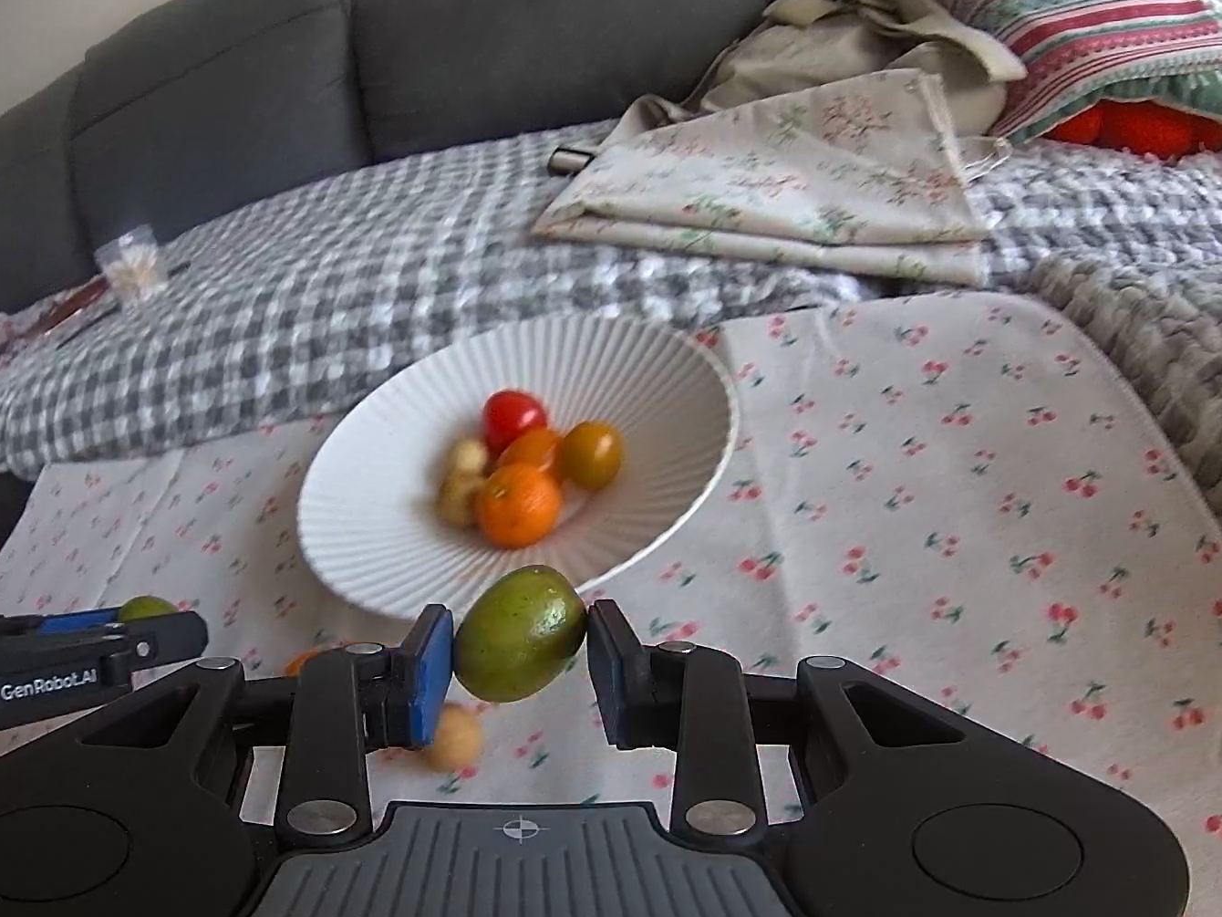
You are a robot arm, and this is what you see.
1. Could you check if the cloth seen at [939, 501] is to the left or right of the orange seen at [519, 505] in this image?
right
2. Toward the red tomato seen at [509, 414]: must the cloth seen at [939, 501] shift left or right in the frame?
left
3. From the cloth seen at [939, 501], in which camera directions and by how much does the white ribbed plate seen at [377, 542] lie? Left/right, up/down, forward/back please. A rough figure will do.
256 millimetres left, then 21 millimetres down, then 59 millimetres forward
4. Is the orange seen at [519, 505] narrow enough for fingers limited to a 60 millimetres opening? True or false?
true
